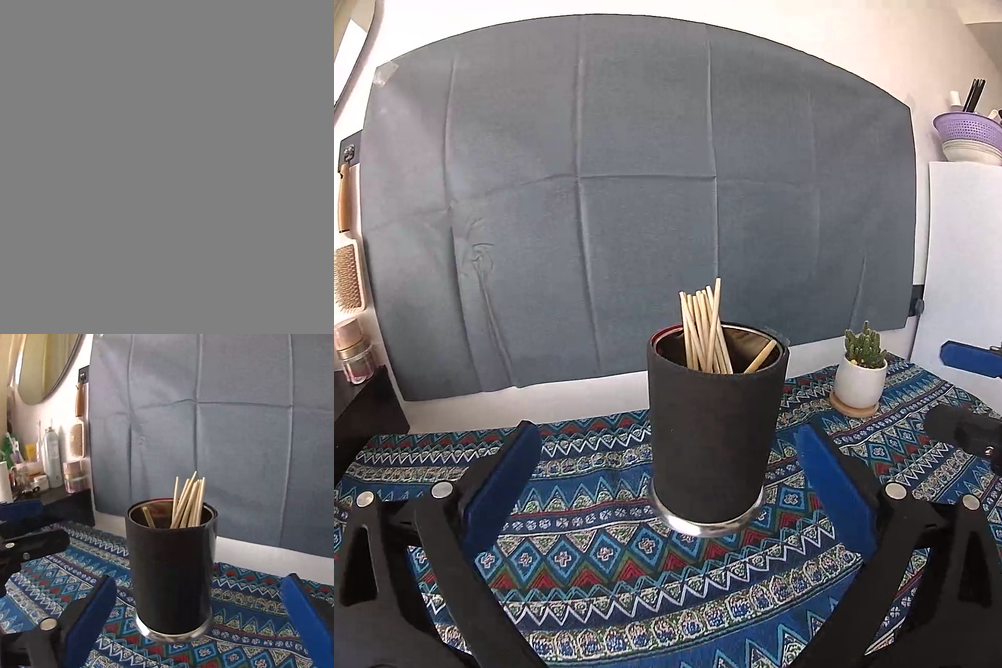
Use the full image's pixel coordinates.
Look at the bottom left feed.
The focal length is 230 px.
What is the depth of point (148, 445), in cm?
55.2
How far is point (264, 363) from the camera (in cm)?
37.4
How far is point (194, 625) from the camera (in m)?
0.275
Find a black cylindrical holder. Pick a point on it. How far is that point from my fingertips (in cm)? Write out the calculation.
Where the fingertips would meet: at (198, 578), depth ≈ 12.9 cm
Black cylindrical holder: at (173, 576), depth ≈ 23.6 cm
Forward = object depth - fingertip depth = 23.6 - 12.9 = 10.7 cm
Right of the fingertips ≈ -2.5 cm
Down from the fingertips ≈ 2.9 cm
Total distance = sqrt(forward^2 + right^2 + down^2) = sqrt(10.7^2 + (-2.5)^2 + 2.9^2) = 11.4 cm
